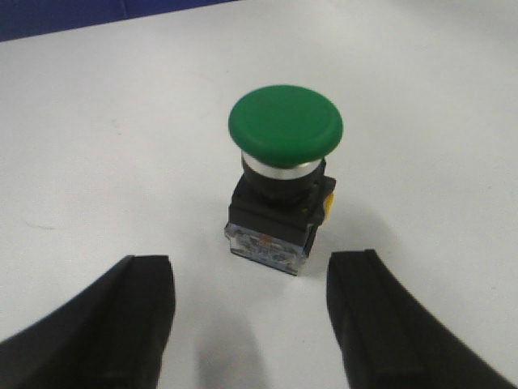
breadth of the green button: 3.5cm.
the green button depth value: 12.4cm.
